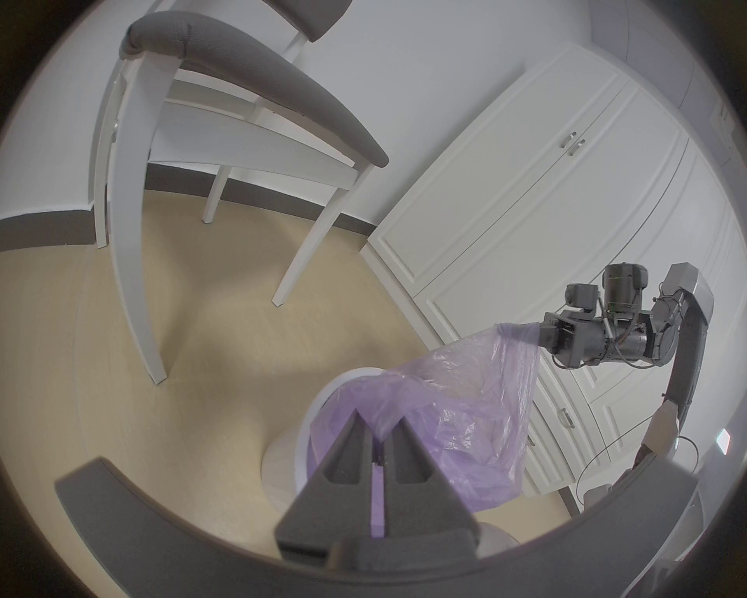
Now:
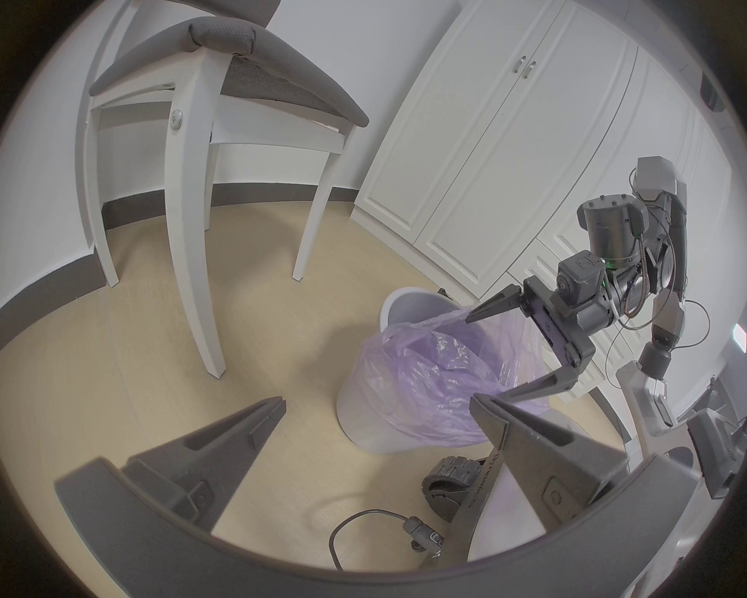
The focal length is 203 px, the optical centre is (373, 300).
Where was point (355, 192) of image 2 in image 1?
[372, 228]
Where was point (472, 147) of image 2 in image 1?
[499, 216]
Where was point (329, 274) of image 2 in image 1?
[312, 307]
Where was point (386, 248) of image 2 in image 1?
[385, 294]
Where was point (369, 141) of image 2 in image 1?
[398, 185]
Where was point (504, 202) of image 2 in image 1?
[517, 280]
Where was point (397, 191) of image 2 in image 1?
[412, 240]
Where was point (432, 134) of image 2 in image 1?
[462, 192]
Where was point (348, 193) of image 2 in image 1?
[366, 227]
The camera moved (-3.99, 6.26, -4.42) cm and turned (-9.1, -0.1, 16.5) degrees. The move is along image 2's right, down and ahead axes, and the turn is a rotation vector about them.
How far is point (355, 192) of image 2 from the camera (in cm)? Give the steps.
Same point in image 1: (372, 228)
Lens distortion: too large to triangulate
Estimated depth: about 124.7 cm
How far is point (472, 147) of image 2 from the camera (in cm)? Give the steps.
Same point in image 1: (499, 216)
Lens distortion: too large to triangulate
Estimated depth: about 63.9 cm
